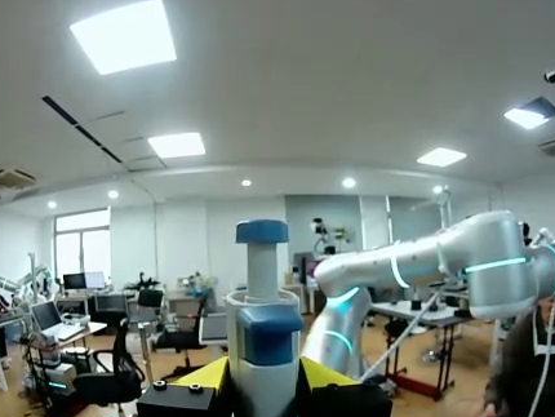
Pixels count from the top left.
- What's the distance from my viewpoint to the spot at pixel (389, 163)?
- About 4.17 meters
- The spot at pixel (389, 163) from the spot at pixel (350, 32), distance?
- About 2.95 meters
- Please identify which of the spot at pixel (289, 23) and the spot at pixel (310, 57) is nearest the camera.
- The spot at pixel (289, 23)
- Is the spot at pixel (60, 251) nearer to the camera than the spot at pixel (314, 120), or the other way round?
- The spot at pixel (314, 120)
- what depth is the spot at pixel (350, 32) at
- About 1.55 meters
